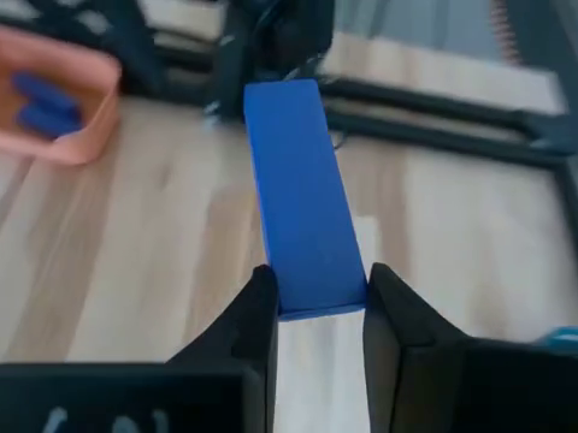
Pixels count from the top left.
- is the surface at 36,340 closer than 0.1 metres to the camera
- No.
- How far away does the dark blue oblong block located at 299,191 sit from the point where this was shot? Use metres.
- Roughly 0.120 metres.
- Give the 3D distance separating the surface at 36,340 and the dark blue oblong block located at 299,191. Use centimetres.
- Roughly 31.3 centimetres.
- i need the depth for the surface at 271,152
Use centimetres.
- Roughly 12.6 centimetres.
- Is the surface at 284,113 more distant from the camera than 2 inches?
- Yes.
